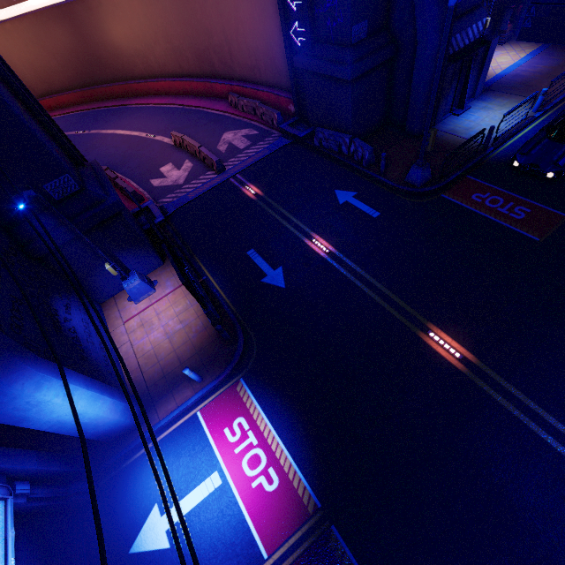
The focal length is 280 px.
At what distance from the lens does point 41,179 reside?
31.6 ft

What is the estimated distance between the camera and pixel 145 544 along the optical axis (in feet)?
25.6

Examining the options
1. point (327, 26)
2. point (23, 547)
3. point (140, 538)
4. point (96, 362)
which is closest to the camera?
point (23, 547)

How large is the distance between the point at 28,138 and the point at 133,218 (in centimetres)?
585

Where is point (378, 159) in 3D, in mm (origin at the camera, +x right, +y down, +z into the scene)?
(5155, -6628, 15203)

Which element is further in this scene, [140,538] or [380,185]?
[380,185]

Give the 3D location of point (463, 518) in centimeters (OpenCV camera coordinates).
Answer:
(435, 569, 681)

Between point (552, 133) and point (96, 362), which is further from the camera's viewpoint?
point (552, 133)

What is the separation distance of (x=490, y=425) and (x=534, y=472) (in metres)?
1.23

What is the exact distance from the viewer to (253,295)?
11938 millimetres

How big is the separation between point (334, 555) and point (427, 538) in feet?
7.47

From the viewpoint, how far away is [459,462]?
7430 mm

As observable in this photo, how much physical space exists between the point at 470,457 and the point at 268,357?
6.39 meters

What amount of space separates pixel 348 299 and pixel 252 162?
458 inches

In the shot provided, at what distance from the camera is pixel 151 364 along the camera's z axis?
10.8m

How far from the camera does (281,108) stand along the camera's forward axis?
67.2ft

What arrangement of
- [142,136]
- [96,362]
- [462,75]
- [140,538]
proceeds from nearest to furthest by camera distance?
[140,538] → [96,362] → [462,75] → [142,136]

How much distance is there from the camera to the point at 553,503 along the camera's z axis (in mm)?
6645

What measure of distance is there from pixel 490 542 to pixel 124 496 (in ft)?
32.3

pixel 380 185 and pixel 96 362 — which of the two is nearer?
pixel 96 362

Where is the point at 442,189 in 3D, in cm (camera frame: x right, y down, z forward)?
(750, -436, 1322)

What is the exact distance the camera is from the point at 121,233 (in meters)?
11.8

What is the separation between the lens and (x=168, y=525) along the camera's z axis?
7.94 meters
